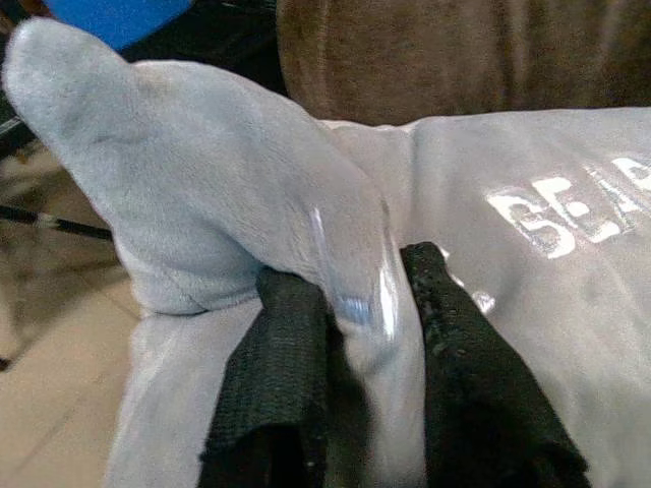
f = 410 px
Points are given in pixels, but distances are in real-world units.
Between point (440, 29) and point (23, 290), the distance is 103 centimetres.
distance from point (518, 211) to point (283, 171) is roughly 7 centimetres
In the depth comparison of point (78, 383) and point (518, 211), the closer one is point (518, 211).
